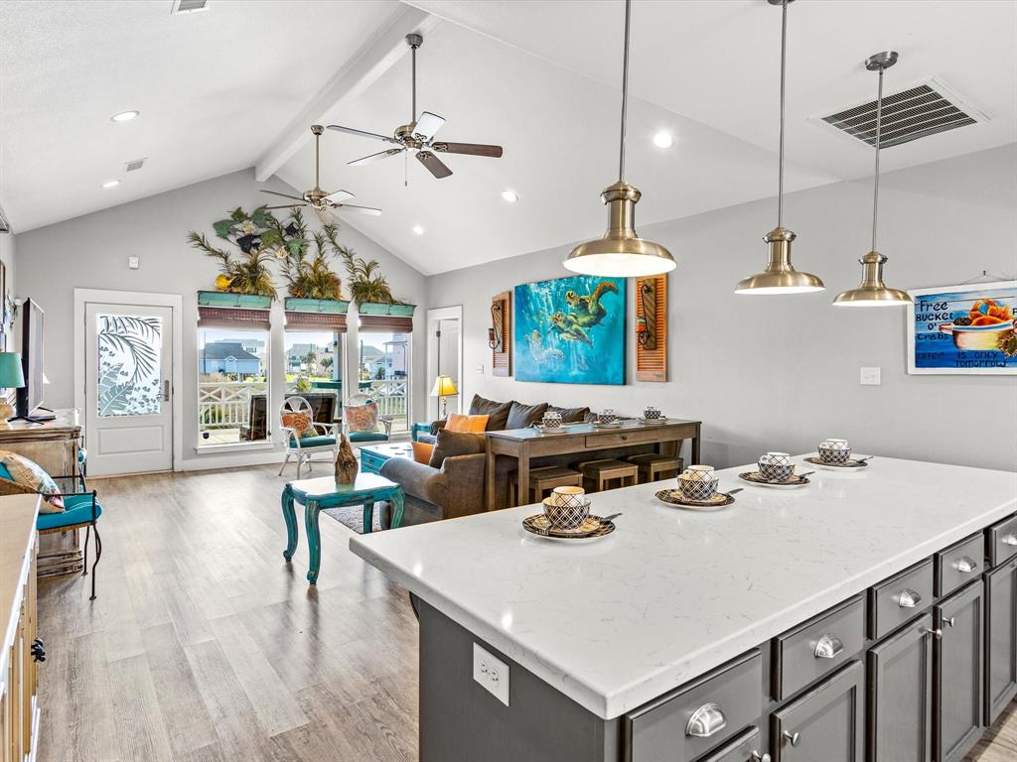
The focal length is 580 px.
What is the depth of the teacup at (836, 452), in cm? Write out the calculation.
Edge pixels: (817, 451), (850, 451)
True size ≈ 16.1 cm
Size in the image = 850 − 817 = 33 px
Distance from the camera = focal length × true size ÷ size in the image = 580 × 16.1 ÷ 33 = 283.0 cm
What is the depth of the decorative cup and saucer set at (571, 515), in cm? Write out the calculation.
Edge pixels: (524, 518), (617, 518)
True size ≈ 26.2 cm
Size in the image = 617 − 524 = 93 px
Distance from the camera = focal length × true size ÷ size in the image = 580 × 26.2 ÷ 93 = 163.4 cm
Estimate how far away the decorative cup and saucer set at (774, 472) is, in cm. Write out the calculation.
Edge pixels: (738, 474), (809, 474)
True size ≈ 28.6 cm
Size in the image = 809 − 738 = 71 px
Distance from the camera = focal length × true size ÷ size in the image = 580 × 28.6 ÷ 71 = 233.6 cm
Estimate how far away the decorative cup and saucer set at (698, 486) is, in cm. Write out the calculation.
Edge pixels: (657, 491), (741, 491)
True size ≈ 29.2 cm
Size in the image = 741 − 657 = 84 px
Distance from the camera = focal length × true size ÷ size in the image = 580 × 29.2 ÷ 84 = 201.6 cm
